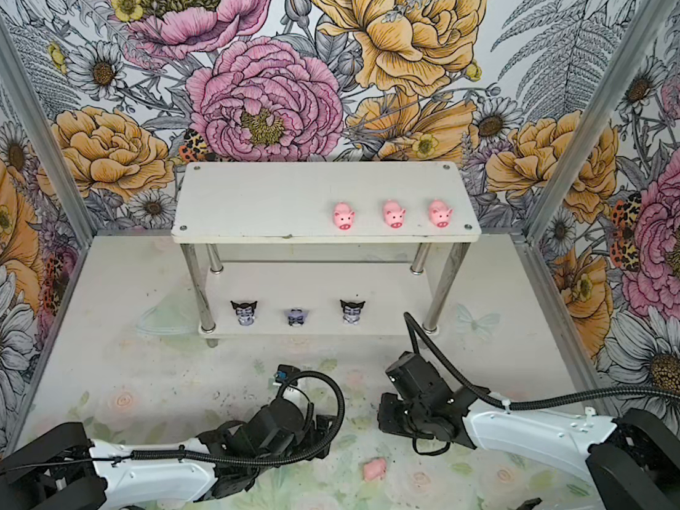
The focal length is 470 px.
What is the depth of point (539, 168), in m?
1.132
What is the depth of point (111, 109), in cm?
99.2
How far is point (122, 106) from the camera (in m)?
0.989
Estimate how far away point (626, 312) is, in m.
0.947
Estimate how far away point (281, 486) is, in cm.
82.6
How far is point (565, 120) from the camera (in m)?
1.036
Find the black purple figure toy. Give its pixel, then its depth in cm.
(351, 311), 94.2 cm
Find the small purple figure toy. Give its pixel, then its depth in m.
(295, 318), 0.940 m
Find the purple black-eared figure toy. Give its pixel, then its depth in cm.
(245, 316), 94.2 cm
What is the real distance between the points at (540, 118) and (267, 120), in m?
0.601
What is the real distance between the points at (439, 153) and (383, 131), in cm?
15.1
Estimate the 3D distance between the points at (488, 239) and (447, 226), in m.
0.546
